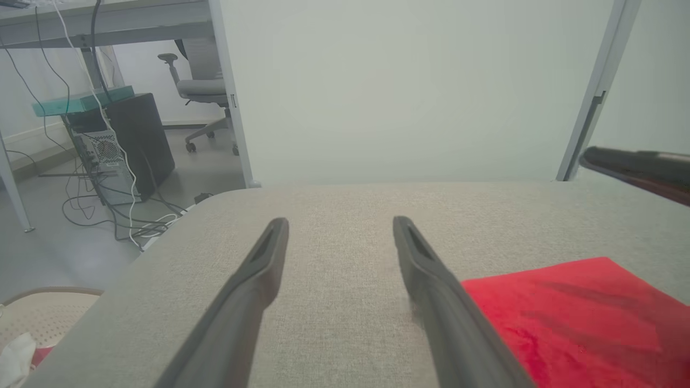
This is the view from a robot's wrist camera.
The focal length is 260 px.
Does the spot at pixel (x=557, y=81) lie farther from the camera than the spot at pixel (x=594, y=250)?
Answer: Yes.
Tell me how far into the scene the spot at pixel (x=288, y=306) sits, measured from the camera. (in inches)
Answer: ~10.0 inches.
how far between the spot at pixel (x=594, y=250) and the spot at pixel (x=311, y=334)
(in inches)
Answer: ~13.3 inches.
